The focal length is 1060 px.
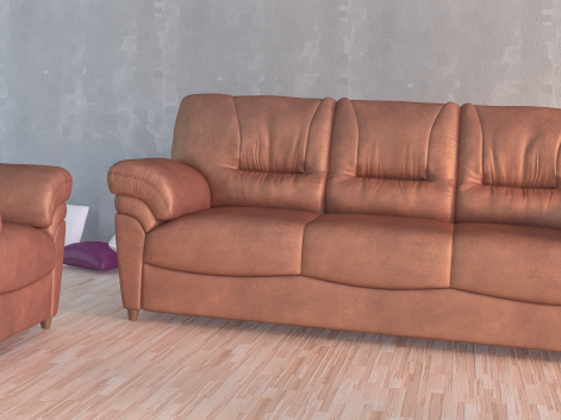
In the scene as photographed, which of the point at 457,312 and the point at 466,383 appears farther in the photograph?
the point at 457,312

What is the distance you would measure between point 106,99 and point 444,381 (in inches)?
122

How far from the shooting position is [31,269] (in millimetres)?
3684

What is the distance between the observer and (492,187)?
4.67 metres

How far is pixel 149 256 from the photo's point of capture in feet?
13.9

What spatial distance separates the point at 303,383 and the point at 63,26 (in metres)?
3.33

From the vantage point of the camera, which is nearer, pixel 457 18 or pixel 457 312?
pixel 457 312

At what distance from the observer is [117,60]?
600 centimetres

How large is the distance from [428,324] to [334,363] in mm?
479

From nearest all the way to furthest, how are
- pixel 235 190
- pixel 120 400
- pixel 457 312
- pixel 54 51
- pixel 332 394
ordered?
pixel 120 400, pixel 332 394, pixel 457 312, pixel 235 190, pixel 54 51

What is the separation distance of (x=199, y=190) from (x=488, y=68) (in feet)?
6.22

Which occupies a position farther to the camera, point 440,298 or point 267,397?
point 440,298

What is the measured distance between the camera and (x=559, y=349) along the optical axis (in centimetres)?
401

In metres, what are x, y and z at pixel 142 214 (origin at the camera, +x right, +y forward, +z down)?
(-0.56, 4.23, 0.02)

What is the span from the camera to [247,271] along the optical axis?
13.7 feet

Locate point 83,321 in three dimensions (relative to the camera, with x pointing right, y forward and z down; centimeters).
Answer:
(-79, 421, 45)

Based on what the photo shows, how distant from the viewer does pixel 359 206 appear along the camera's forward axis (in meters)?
4.66

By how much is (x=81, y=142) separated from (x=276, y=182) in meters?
1.77

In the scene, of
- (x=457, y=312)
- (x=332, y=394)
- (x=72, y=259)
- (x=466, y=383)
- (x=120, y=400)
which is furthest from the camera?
(x=72, y=259)

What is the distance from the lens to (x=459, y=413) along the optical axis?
3.24 meters

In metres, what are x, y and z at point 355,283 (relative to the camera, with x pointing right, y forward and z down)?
(0.28, 4.10, 0.28)

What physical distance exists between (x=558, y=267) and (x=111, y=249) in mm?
2504

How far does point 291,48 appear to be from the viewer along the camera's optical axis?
583 cm
